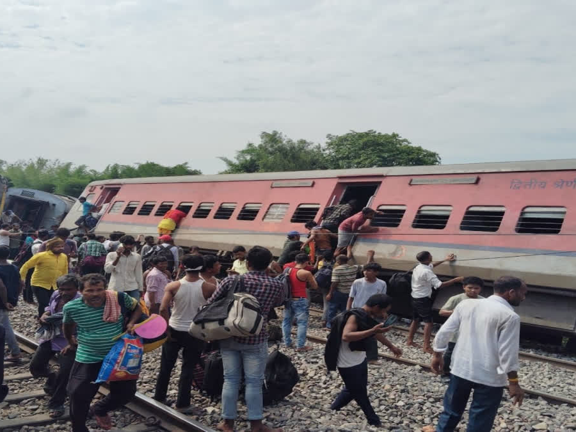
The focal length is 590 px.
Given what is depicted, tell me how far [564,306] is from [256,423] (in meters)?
6.17

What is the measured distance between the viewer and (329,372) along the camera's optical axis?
743 cm

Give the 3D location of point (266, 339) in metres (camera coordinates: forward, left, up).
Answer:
(5.32, 0.19, -1.12)

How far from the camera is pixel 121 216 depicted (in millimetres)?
19288

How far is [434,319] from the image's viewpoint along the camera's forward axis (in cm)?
1198

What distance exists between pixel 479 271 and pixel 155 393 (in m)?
6.16

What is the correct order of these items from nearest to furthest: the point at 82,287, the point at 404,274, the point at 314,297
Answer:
the point at 82,287
the point at 404,274
the point at 314,297

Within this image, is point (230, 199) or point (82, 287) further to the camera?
point (230, 199)

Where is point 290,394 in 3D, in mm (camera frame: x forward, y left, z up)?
(6637, -31, -2011)

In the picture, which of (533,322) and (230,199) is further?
(230,199)

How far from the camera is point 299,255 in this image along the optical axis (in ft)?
27.4

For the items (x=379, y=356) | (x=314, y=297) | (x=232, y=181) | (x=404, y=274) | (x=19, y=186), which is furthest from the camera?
(x=19, y=186)

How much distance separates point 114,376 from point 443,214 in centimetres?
774

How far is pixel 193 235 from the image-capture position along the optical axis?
52.0ft

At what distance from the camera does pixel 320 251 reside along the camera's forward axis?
12.3 metres

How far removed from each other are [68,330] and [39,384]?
6.55ft

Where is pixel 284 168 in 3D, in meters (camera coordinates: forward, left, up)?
(37.70, 0.23, 3.03)

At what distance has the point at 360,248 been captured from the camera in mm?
11841

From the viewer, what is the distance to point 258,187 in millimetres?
15163

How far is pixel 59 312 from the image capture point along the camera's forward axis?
622cm

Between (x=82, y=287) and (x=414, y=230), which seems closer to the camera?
(x=82, y=287)

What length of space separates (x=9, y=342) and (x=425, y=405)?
522 cm

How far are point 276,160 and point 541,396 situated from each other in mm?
32152
